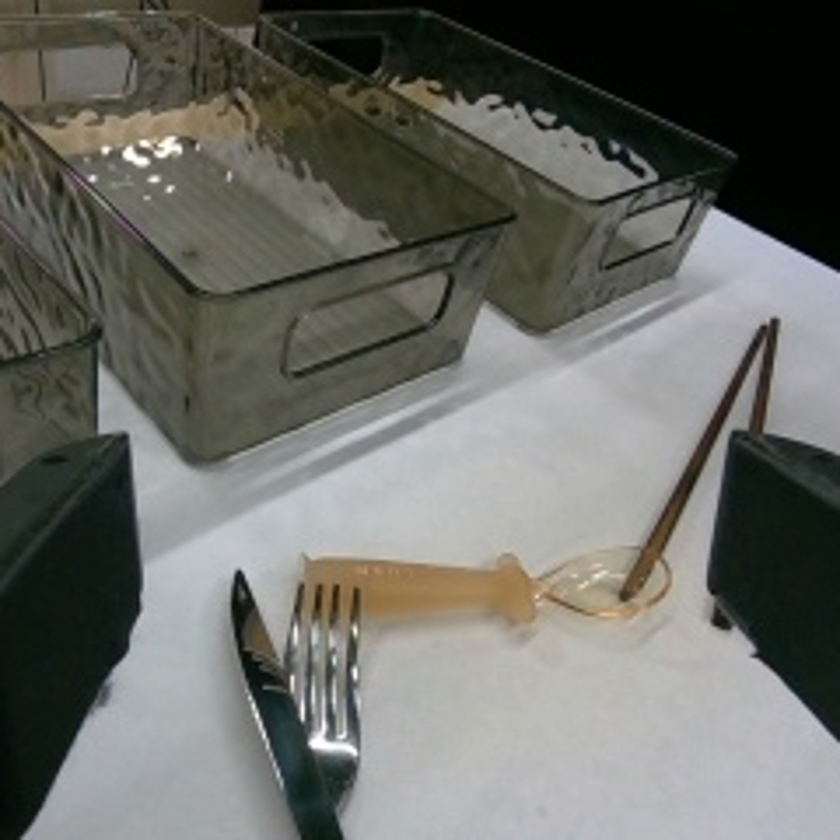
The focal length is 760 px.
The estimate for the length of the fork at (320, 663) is 6cm.
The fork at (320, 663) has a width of 2cm.
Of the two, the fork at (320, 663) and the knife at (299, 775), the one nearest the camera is the knife.
